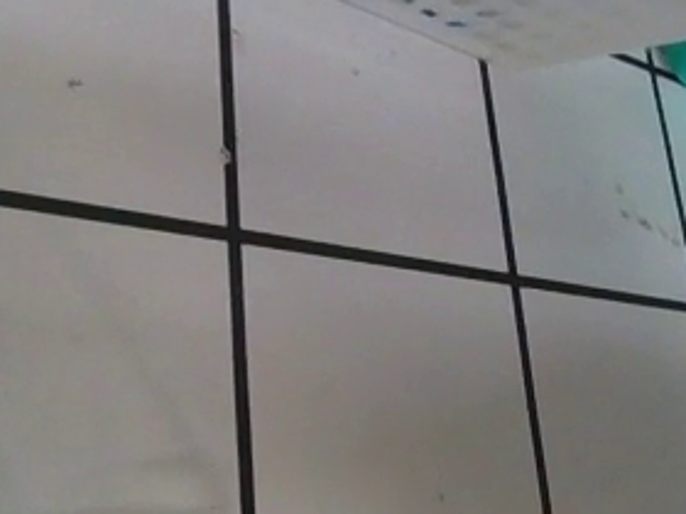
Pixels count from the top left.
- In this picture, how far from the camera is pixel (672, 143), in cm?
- The z-distance from the camera to pixel (672, 143) is 38.0 cm.
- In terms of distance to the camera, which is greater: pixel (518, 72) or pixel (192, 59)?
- As for pixel (518, 72) and pixel (192, 59), the farther away is pixel (518, 72).
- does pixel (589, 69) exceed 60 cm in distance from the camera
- No.
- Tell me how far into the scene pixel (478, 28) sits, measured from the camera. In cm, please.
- Measured from the camera, pixel (478, 28) is 28.7 cm away.
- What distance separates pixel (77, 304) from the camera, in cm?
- Relative to the camera, pixel (77, 304) sits at a depth of 20.8 cm.
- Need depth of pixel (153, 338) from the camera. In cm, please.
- Pixel (153, 338) appears at a camera distance of 21.7 cm.
